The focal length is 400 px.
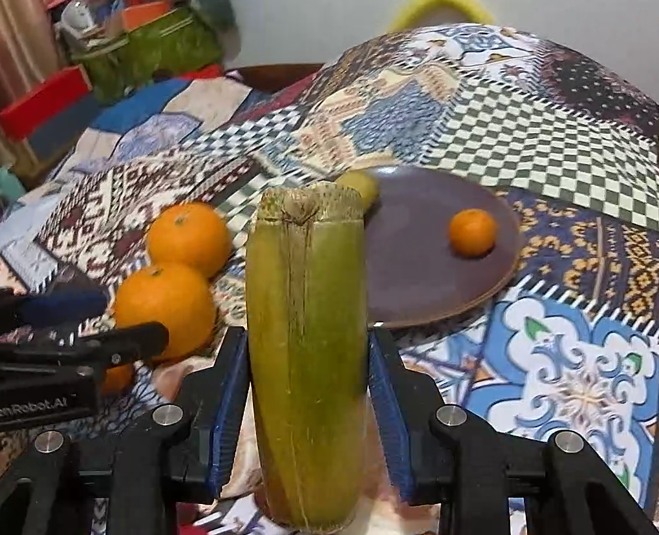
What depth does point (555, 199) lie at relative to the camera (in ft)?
0.984

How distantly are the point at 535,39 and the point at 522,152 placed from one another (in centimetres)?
28.8

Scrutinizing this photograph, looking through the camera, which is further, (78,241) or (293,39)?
(293,39)

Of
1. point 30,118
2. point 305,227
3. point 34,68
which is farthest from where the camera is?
point 34,68

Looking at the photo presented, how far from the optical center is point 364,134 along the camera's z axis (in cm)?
38.4

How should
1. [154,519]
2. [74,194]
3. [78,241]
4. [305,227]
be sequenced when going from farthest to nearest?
[74,194]
[78,241]
[305,227]
[154,519]

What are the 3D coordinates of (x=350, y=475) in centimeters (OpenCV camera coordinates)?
(0.7, 6.4, 11.1)

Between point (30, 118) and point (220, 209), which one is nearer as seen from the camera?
point (220, 209)

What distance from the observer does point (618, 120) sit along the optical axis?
382 mm

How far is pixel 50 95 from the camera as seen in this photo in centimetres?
82.6

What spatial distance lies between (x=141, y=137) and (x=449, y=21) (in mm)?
1046

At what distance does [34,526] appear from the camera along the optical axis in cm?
4.2

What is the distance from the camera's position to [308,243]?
3.84 inches

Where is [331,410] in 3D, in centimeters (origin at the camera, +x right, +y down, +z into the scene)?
(0.1, 3.9, 10.3)

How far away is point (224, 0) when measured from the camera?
4.329 ft

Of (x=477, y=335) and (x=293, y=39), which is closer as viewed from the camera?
(x=477, y=335)

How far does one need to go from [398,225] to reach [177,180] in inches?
8.13

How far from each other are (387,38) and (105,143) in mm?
704

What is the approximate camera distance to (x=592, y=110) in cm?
39.6

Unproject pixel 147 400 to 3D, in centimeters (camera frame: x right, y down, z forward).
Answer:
(-10.9, 8.3, 21.7)

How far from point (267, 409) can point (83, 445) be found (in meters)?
0.050

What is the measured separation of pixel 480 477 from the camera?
0.061m

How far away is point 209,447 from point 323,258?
2.04 inches
